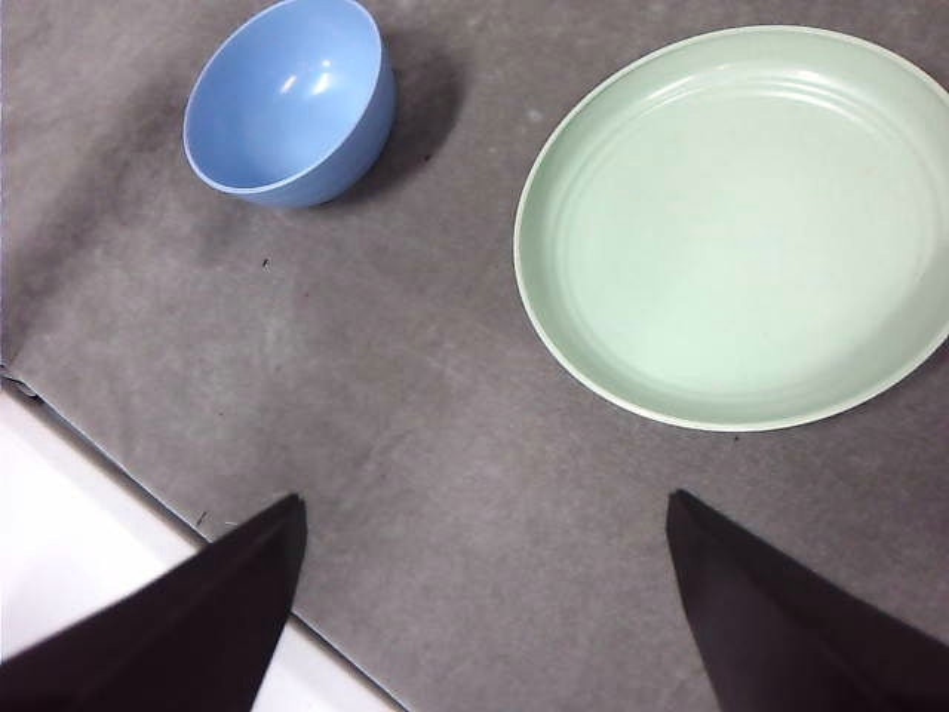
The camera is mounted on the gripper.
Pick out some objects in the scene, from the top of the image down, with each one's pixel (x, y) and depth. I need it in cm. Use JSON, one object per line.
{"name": "blue bowl", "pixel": [297, 104], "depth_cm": 44.8}
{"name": "light green plate", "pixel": [745, 229], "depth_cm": 32.1}

